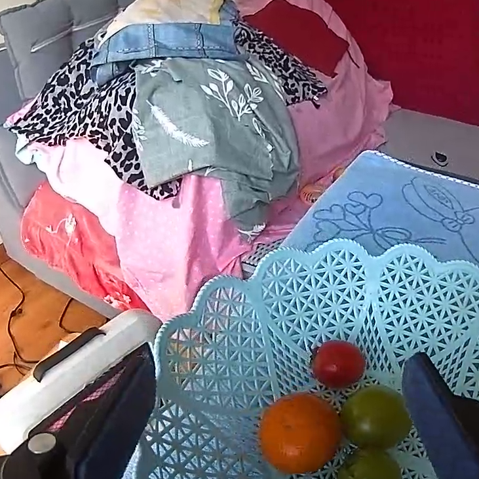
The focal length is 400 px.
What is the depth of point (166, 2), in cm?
101.6
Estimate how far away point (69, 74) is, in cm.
110.3
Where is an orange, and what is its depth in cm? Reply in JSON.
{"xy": [299, 432], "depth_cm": 16.2}
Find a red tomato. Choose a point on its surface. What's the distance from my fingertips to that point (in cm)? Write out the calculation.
Where the fingertips would meet: at (278, 358), depth ~ 13.1 cm
Red tomato: at (339, 364), depth ~ 20.9 cm
Forward = object depth - fingertip depth = 20.9 - 13.1 = 7.8 cm
Right of the fingertips ~ 3.3 cm
Down from the fingertips ~ 2.4 cm
Distance = sqrt(forward**2 + right**2 + down**2) = sqrt(7.8**2 + 3.3**2 + 2.4**2) = 8.8 cm
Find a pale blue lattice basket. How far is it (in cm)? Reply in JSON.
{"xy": [226, 358], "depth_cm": 20.8}
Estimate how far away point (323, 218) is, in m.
0.362
